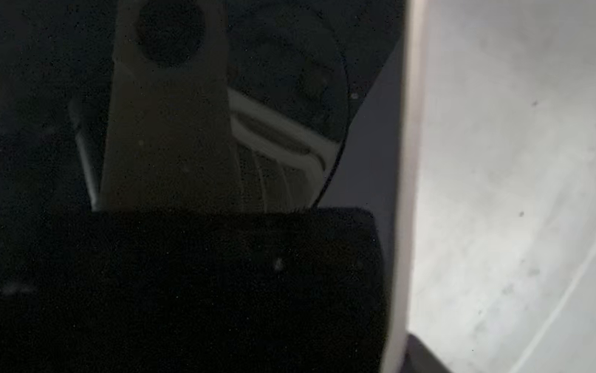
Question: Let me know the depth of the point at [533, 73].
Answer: approx. 22 cm

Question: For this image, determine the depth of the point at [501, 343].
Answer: approx. 24 cm

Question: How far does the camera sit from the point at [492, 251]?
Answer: approx. 24 cm

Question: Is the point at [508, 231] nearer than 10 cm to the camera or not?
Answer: no

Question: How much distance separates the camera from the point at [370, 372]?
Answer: approx. 9 cm

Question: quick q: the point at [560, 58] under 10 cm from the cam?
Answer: no

